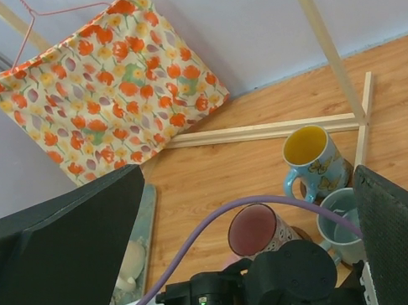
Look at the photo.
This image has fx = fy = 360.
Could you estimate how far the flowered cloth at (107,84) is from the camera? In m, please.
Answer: 0.826 meters
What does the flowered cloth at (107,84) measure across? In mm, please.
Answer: 410 millimeters
